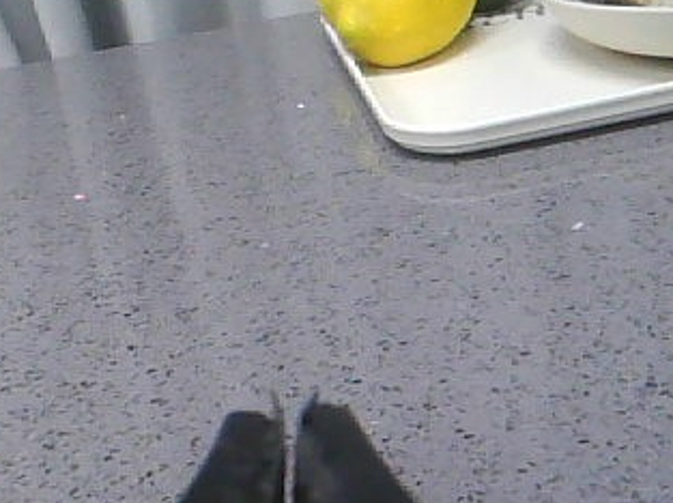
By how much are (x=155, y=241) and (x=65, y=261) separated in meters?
0.034

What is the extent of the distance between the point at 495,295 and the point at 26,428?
13.9 cm

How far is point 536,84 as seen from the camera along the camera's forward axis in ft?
1.559

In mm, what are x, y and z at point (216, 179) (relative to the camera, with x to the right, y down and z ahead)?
(-51, -30, 440)

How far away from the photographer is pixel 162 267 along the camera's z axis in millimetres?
369

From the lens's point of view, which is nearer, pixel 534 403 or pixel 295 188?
pixel 534 403

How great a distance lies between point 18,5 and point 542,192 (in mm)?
455

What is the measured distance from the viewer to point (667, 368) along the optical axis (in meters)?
0.269

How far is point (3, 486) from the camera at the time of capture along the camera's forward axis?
10.39 inches

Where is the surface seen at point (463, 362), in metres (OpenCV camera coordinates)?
(0.034, 0.030, 0.284)

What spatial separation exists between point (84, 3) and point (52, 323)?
419mm

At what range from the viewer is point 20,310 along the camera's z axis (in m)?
0.355

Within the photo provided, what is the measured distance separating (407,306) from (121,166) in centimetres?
20.5

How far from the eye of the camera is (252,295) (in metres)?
0.337

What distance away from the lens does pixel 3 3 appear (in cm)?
70.2

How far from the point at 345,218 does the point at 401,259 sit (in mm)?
44

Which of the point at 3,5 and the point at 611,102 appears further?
the point at 3,5

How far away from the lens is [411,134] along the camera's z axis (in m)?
0.416

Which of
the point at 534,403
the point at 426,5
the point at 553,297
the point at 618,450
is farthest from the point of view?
the point at 426,5

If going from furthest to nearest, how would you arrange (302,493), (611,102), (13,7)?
1. (13,7)
2. (611,102)
3. (302,493)

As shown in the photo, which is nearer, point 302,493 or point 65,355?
point 302,493

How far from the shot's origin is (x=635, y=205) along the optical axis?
35.5cm

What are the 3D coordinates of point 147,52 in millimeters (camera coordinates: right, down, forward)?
(-121, -128, 668)
